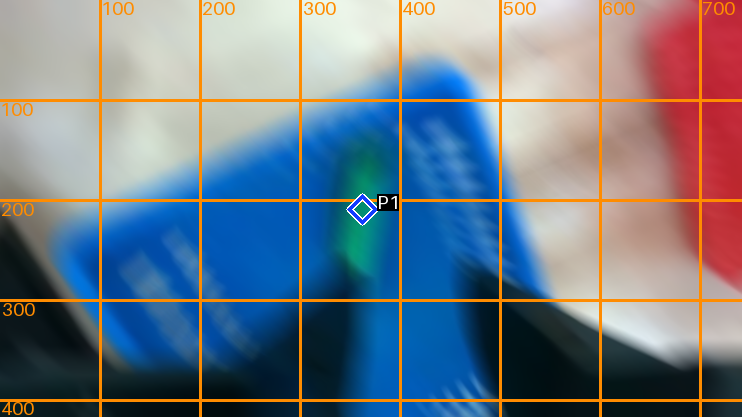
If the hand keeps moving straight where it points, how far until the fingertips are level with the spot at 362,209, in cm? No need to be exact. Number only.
5
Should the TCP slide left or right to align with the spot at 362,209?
left
